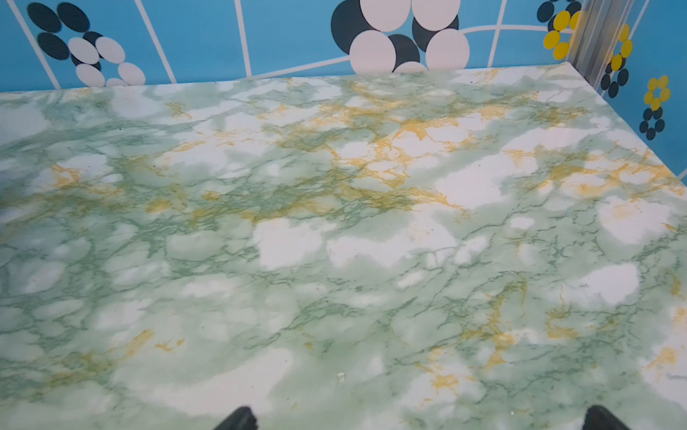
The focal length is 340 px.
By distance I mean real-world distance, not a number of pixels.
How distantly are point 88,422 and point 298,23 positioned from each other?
37.2cm

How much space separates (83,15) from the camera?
41.0cm

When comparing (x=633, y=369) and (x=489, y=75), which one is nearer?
(x=633, y=369)

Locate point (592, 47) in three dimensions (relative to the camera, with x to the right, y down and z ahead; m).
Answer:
(0.306, -0.194, 0.369)

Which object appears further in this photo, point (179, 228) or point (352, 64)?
point (352, 64)

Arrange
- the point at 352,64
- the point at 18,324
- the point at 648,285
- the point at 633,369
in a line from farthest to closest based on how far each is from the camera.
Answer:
1. the point at 352,64
2. the point at 18,324
3. the point at 648,285
4. the point at 633,369

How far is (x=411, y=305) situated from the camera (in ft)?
0.617

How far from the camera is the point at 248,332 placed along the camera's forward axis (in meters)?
0.194

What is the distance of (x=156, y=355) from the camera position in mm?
194

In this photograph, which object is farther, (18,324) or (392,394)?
(18,324)

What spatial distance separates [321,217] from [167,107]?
21.8 cm

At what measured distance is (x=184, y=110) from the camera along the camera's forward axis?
36.6cm

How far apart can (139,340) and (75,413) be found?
0.114 feet

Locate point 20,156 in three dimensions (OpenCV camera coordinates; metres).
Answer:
(-0.250, -0.042, 0.333)

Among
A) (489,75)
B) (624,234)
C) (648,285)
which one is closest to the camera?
(648,285)

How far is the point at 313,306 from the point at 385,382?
0.058 metres

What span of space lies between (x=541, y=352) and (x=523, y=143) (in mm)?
184

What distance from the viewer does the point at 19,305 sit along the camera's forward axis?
0.230 metres

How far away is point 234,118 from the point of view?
347 mm

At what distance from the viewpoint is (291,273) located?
0.216m

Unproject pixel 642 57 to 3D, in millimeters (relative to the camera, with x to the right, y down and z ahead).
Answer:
(315, -158, 306)

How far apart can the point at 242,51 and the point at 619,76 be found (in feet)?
1.419

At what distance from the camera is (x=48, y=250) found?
0.256 m
